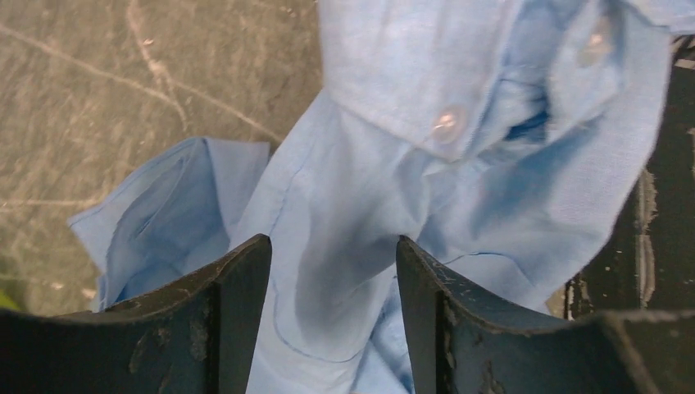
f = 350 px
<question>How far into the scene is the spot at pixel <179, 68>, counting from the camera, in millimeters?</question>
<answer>About 367 mm from the camera.</answer>
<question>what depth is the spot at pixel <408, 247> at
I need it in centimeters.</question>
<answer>Somewhere near 12.6 cm.</answer>
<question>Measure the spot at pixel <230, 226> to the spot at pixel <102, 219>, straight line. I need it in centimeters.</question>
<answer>Around 11.8 cm, point to point.</answer>
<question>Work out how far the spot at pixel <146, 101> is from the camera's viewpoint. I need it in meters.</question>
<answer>It's about 0.359 m away.</answer>
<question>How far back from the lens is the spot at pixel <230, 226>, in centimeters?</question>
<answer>It's about 31.2 cm away.</answer>
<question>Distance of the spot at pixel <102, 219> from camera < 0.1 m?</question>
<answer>no</answer>
